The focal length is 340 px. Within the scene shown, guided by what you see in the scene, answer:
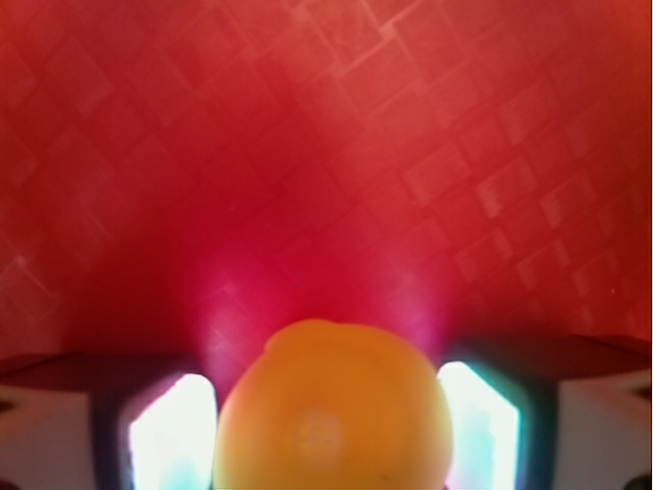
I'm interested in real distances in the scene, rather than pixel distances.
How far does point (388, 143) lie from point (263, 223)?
0.072 feet

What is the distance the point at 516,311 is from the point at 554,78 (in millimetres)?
40

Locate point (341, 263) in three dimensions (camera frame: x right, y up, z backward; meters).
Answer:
(0.005, -0.002, -0.055)

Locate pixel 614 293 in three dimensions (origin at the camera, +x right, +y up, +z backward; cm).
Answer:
(5.9, -0.8, -6.1)

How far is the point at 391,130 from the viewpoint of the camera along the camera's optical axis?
4.8cm

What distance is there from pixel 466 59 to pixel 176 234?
5.0cm

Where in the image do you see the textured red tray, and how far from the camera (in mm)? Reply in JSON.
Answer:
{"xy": [327, 153], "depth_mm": 49}

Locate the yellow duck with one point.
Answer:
(334,411)

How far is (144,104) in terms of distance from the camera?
4.5cm

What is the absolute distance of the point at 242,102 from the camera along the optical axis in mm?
46

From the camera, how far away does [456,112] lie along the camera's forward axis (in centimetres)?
4.8

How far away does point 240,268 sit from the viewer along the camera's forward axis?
0.05 m

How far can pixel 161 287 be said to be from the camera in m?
0.05

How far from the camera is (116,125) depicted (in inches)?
1.80

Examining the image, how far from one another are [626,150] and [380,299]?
0.05 metres

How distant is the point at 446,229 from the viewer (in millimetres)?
54
